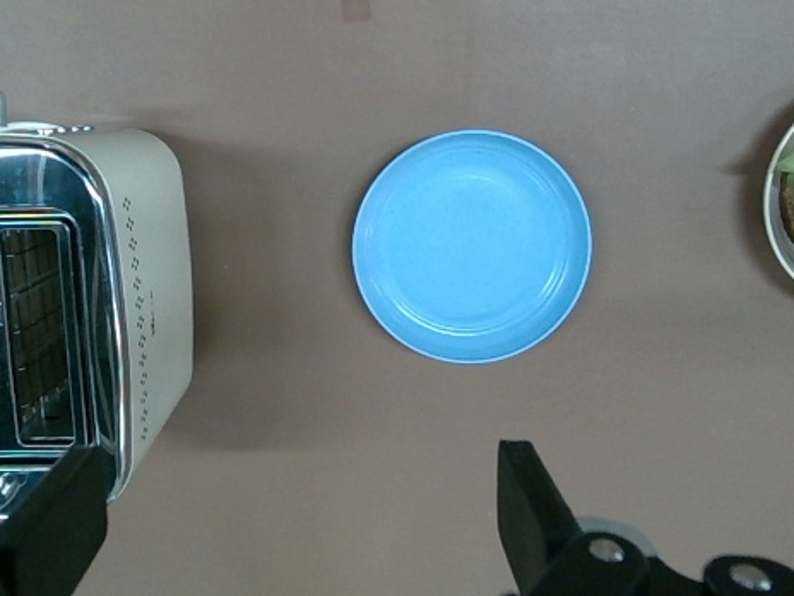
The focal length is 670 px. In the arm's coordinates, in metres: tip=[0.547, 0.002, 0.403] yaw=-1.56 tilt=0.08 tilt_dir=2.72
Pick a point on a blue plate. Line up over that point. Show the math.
Blue plate: at (473, 244)
Spot straight below the gripper: (352, 198)
Gap right in the image: about 0.103 m
Gap up in the image: about -0.040 m
Image right, in the arm's axes = (cos(yaw), sin(yaw)) = (cos(-1.56), sin(-1.56)) = (0.011, -1.000)
Image up, in the arm's axes = (-sin(yaw), cos(yaw)) = (1.000, 0.011)
Move = gap right * image right + gap up * image up = 0.103 * (0.011, -1.000) + (-0.040) * (1.000, 0.011) = (-0.039, -0.103) m
Target = tip + move = (0.547, 0.002) + (-0.039, -0.103) = (0.508, -0.101) m
Distance to move = sqrt((-0.039)^2 + (-0.103)^2) = 0.110 m
Lined up before moving (within 0.02 m)? 0.110 >= 0.02, so no
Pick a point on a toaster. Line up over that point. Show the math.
Toaster: at (28, 244)
Spot straight below the gripper: (352, 198)
Gap right in the image: about -0.201 m
Gap up in the image: about -0.001 m
Image right, in the arm's axes = (cos(yaw), sin(yaw)) = (cos(-1.56), sin(-1.56)) = (0.011, -1.000)
Image up, in the arm's axes = (-sin(yaw), cos(yaw)) = (1.000, 0.011)
Move = gap right * image right + gap up * image up = -0.201 * (0.011, -1.000) + (-0.001) * (1.000, 0.011) = (-0.003, 0.201) m
Target = tip + move = (0.547, 0.002) + (-0.003, 0.201) = (0.544, 0.203) m
Distance to move = sqrt((-0.003)^2 + 0.201^2) = 0.201 m
Lined up before moving (within 0.02 m)? 0.201 >= 0.02, so no
